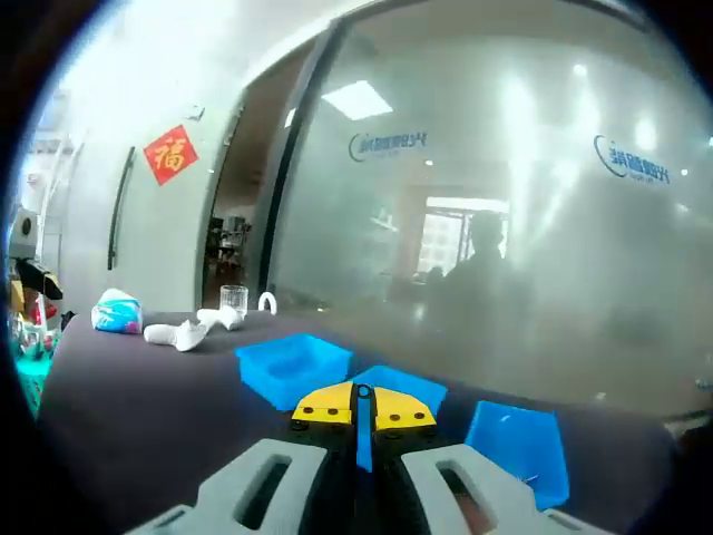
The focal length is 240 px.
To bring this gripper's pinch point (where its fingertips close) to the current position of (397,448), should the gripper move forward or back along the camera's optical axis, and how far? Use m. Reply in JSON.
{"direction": "back", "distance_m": 0.071}

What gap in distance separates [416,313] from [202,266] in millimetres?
1521

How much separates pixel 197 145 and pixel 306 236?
4.304 feet

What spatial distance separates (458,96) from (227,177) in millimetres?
1543

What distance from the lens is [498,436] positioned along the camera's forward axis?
226mm

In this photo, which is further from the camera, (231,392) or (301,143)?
(301,143)

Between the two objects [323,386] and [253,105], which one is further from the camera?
[253,105]

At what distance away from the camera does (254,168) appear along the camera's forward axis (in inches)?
57.83

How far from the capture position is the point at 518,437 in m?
0.21

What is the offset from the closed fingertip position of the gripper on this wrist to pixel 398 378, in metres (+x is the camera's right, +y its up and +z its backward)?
(0.033, -0.104, -0.209)

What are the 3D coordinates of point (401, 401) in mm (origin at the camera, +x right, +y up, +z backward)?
(13, -53, -87)

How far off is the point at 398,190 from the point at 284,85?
1286 millimetres

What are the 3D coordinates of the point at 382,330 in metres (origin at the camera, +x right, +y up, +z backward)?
(0.032, -0.133, -0.554)

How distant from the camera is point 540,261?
36.3 centimetres

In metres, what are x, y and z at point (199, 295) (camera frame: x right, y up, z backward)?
(-1.197, -0.149, -1.352)

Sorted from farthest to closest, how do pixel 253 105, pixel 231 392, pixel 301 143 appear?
pixel 253 105, pixel 301 143, pixel 231 392

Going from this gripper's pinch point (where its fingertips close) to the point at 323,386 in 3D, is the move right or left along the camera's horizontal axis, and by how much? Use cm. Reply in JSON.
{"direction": "left", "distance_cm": 8.1}

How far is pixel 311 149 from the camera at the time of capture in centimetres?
71.9

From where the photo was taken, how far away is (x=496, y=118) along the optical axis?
39.6 cm

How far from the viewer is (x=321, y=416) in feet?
0.24

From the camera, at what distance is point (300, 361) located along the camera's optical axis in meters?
0.41

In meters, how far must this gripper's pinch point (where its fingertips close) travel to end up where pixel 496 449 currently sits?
0.25

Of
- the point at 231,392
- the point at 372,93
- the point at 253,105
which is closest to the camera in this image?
the point at 231,392

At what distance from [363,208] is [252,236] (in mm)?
474

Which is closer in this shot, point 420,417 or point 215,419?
point 420,417

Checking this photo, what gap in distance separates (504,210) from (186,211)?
5.610ft

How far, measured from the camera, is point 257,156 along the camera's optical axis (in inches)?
57.47
